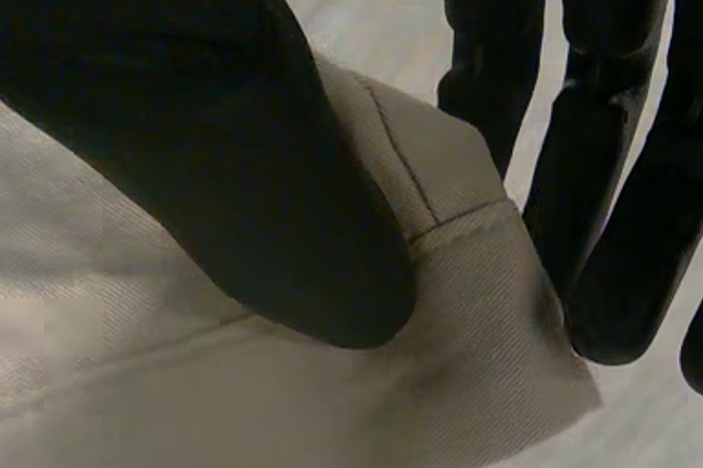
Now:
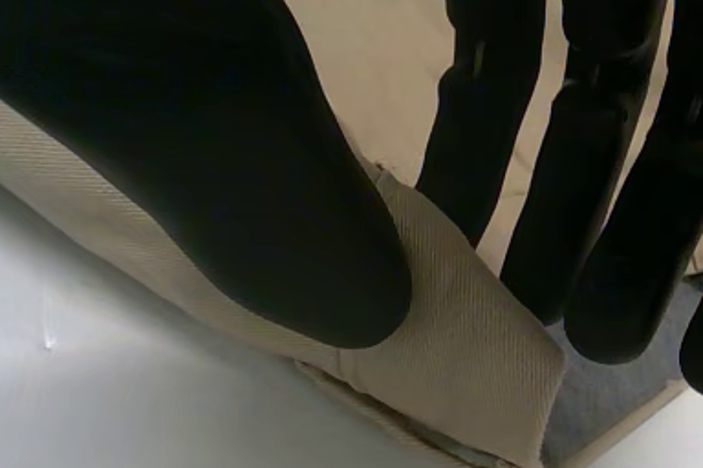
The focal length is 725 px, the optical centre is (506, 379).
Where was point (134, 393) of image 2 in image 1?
out of view
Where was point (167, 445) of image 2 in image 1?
out of view
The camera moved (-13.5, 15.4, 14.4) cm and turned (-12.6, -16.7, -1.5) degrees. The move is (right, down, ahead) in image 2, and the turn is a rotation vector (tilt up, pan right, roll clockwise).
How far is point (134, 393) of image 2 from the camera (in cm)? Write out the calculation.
In image 1: out of view, so can't triangulate
Estimated depth ≈ 13.1 cm
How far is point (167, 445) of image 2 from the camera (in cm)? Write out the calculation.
In image 1: out of view, so can't triangulate
Estimated depth ≈ 12.8 cm
